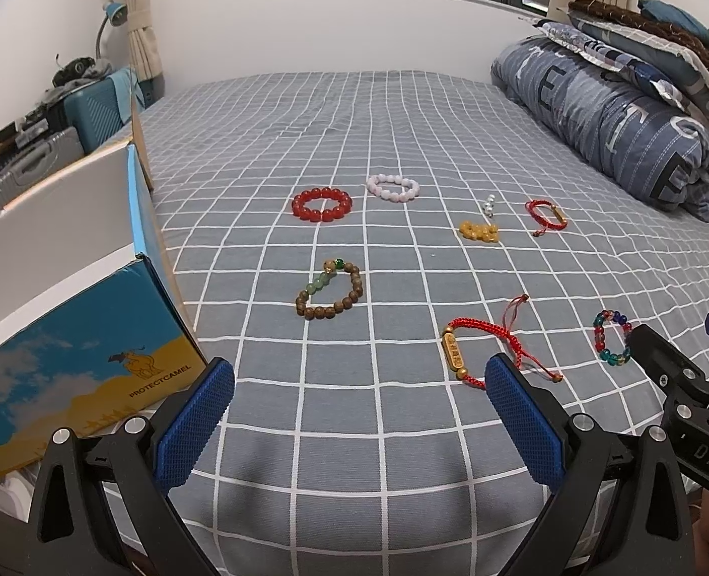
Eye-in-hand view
From this vantage point, how far off is pixel 292,105?
A: 31 inches
B: 54 inches
A: 31 inches
Report the point-to-point distance between the gold bar at pixel 453,350 and the bed at pixel 412,116.
A: 28 inches
B: 7 inches
C: 14 inches
A: 28 inches
Work out how far the bed at pixel 412,116 is from the camera's viewpoint.
A: 49 inches
B: 29 inches
B: 29 inches
Given 20 inches, is the gold bar at pixel 453,350 nearer the camera than that?
A: Yes
B: No
A: Yes
If I'm looking through this camera, how far away is pixel 164,281?
A: 6 inches
B: 3 inches
A: 6 inches
